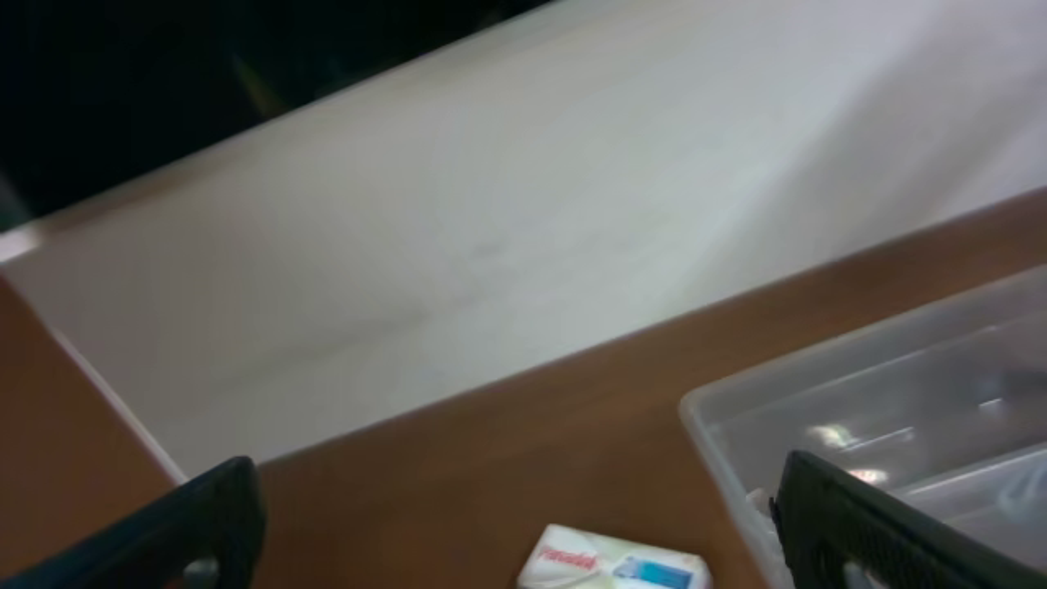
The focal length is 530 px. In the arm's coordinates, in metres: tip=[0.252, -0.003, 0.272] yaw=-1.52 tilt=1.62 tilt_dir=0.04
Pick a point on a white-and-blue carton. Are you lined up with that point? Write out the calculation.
White-and-blue carton: at (614, 563)
Spot straight below the gripper: below the image
Error right in the image: about -0.027 m
Error up in the image: about 0.183 m
Image right, in the arm's axes = (cos(yaw), sin(yaw)) = (cos(-1.52), sin(-1.52)) = (0.051, -0.999)
Image up, in the arm's axes = (-sin(yaw), cos(yaw)) = (0.999, 0.051)
Move = error right * image right + error up * image up = -0.027 * (0.051, -0.999) + 0.183 * (0.999, 0.051) = (0.181, 0.036) m
Goal = tip + move = (0.252, -0.003) + (0.181, 0.036) = (0.433, 0.033) m
Distance to move = sqrt(0.181^2 + 0.036^2) = 0.185 m
Lined up (within 0.02 m)? 0.185 >= 0.02, so no
